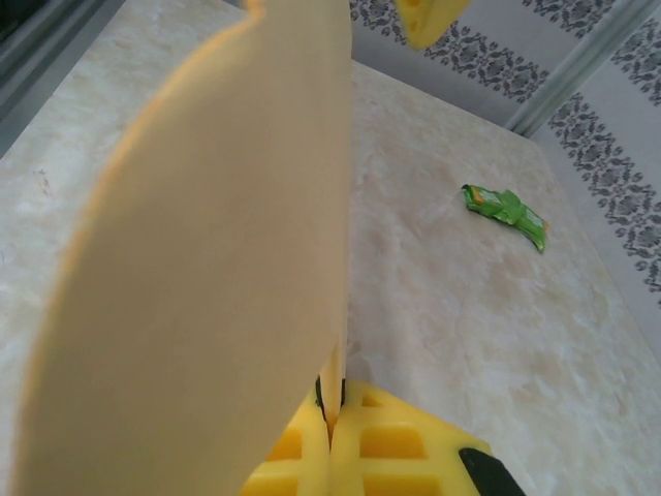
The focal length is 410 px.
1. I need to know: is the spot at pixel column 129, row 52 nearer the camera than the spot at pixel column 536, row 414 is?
nope
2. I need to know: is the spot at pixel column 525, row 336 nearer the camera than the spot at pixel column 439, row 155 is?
yep
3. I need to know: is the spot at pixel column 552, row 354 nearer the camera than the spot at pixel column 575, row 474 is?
nope
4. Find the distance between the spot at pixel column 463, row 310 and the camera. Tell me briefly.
The spot at pixel column 463, row 310 sits about 40.1 cm away.
